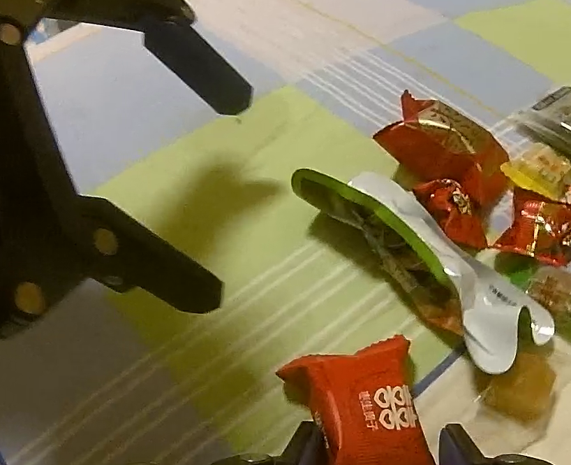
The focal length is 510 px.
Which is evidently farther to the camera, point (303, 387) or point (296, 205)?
point (296, 205)

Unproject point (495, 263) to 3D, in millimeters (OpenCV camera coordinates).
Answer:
(85, 12, 200)

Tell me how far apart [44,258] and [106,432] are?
8.0 centimetres

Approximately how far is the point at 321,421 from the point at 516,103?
23.0 centimetres

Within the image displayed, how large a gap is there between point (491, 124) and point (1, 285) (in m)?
0.246

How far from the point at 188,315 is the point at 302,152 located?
100 millimetres

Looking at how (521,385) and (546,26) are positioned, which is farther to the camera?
(546,26)

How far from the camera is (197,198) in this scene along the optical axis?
0.234m

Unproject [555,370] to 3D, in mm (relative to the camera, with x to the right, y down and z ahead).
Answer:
(89, 44, 152)

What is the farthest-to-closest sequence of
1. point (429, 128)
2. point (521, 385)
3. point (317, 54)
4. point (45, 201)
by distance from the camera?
point (317, 54) → point (429, 128) → point (521, 385) → point (45, 201)

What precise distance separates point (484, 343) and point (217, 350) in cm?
9.2

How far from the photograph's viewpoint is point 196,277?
15.4 centimetres

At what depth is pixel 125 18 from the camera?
177 mm

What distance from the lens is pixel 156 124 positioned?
273 mm

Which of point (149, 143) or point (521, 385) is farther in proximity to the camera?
point (149, 143)

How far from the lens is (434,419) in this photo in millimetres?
157

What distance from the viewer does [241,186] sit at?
237 mm

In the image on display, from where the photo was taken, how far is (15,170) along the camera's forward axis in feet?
0.350

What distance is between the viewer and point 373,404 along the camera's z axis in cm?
13.1

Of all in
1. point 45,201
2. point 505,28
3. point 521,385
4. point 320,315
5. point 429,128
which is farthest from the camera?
point 505,28

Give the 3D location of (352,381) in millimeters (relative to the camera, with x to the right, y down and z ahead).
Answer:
(18, 40, 136)

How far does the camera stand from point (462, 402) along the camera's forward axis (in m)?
0.160

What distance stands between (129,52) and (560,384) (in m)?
0.323
